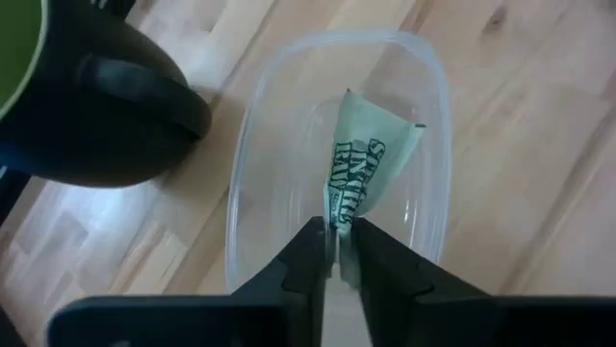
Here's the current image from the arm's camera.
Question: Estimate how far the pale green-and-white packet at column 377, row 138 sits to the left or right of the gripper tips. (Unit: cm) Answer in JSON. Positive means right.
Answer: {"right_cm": 1.2}

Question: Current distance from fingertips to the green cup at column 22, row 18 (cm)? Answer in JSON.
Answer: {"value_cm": 19.1}

